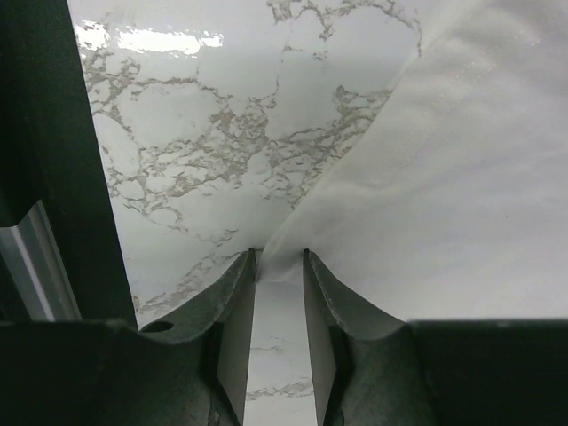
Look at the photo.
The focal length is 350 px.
What depth would a depth sensor at the camera report for pixel (90,216)?
0.142 meters
depth from camera for pixel (387,92)
0.116 meters
Is pixel (550,102) more than 0.089 meters from where the picture was taken? (yes/no)
Yes
Estimate how far from the lens pixel (527,67) is.
0.114 meters
the depth at pixel (324,49)?
0.108 meters
What's the z-distance of pixel (562,263) from the camera?
0.164 meters
